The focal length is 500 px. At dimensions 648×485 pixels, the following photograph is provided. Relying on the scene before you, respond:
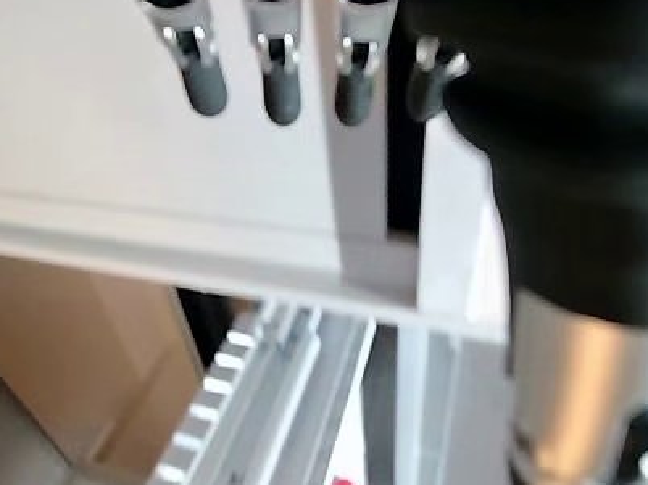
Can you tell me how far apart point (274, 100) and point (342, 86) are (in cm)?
2.6

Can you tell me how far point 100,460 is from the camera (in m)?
1.22

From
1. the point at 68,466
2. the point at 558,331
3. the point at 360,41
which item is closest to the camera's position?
the point at 558,331

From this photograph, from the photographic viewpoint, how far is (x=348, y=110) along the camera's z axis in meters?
0.19

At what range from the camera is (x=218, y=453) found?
411mm

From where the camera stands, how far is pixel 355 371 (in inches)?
18.55

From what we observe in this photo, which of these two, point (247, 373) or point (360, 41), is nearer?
point (360, 41)

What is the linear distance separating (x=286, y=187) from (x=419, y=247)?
0.387 ft

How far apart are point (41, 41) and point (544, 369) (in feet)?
1.45

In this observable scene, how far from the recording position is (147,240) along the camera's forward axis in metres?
0.49

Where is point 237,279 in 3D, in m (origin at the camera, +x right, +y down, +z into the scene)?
(-0.076, 0.033, 0.444)

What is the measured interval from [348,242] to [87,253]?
0.27m

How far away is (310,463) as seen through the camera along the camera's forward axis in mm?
403

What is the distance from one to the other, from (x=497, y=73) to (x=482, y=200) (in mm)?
268

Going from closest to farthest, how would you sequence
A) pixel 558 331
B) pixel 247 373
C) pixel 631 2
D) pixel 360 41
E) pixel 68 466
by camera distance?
1. pixel 631 2
2. pixel 558 331
3. pixel 360 41
4. pixel 247 373
5. pixel 68 466

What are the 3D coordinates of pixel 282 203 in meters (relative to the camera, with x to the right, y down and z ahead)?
(-0.033, -0.031, 0.410)

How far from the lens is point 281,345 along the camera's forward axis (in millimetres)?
501

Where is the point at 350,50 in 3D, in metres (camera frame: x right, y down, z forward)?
(0.008, -0.060, 0.160)

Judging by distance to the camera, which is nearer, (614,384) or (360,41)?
(614,384)

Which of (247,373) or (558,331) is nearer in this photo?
(558,331)

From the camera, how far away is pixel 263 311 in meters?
0.54

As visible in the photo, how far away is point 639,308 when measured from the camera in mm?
66

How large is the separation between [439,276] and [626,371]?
292 millimetres
